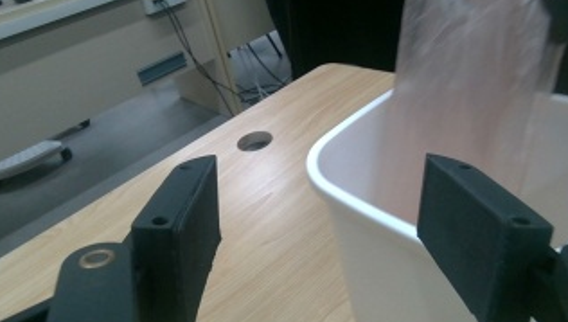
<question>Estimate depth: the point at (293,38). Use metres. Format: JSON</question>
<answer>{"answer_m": 1.510}</answer>
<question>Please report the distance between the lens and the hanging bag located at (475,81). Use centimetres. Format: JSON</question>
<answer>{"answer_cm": 18.8}</answer>
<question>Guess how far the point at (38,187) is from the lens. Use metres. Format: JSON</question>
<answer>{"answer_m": 1.729}</answer>
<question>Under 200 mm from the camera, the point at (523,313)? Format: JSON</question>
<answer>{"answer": true}</answer>
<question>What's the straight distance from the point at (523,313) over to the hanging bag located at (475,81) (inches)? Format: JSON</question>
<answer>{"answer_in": 5.6}</answer>
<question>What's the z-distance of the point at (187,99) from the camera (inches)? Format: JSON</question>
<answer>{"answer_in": 86.7}</answer>
